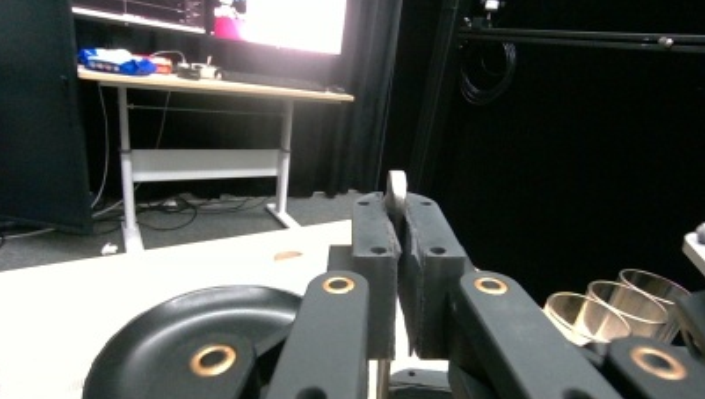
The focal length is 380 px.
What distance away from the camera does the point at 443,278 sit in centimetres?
7.9

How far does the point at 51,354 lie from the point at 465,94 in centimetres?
145.5

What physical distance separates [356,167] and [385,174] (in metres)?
1.088

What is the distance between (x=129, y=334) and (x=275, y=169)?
1.755 m

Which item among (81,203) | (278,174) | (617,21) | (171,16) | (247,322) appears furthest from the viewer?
(278,174)

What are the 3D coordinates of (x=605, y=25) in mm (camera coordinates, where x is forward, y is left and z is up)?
(1058, -705, 485)

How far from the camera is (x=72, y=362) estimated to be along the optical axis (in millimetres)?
320

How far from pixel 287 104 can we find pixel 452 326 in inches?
75.74

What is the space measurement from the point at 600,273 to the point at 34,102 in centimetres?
187.3

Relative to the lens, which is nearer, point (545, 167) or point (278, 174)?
point (545, 167)

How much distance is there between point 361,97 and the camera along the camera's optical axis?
7.914 ft

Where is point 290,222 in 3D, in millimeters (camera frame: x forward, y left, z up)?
(2027, 325, -122)

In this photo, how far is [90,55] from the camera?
1182mm

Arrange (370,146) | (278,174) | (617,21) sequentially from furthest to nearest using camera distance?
1. (370,146)
2. (278,174)
3. (617,21)

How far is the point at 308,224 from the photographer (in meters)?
2.116

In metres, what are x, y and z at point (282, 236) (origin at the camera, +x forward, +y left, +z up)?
(0.587, 0.108, -0.057)

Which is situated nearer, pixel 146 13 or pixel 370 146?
pixel 146 13

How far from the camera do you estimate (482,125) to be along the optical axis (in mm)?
1437

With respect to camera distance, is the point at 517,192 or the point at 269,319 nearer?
the point at 269,319

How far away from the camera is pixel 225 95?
1.879m

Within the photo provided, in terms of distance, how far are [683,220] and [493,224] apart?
56.4cm

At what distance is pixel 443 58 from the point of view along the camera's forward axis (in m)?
1.404

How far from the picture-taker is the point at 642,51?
0.966 m
